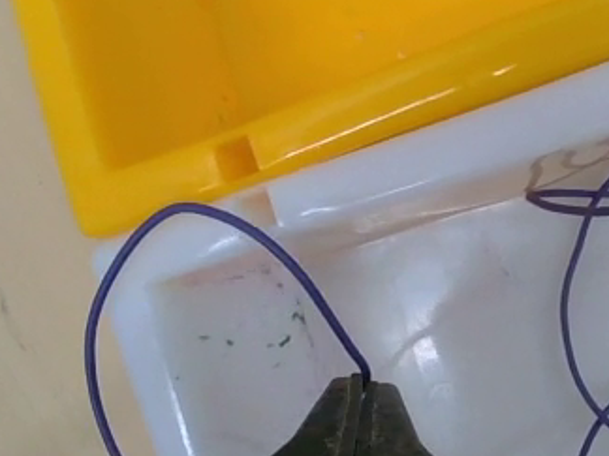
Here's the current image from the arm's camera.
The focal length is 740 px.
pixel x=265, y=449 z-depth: 16cm.
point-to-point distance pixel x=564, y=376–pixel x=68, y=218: 16cm.
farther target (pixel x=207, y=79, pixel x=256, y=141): Pixel x=207, y=79.
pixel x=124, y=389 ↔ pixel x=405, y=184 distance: 14cm.
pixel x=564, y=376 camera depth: 19cm.
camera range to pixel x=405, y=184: 12cm.
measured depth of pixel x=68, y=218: 24cm.
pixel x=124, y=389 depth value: 23cm.
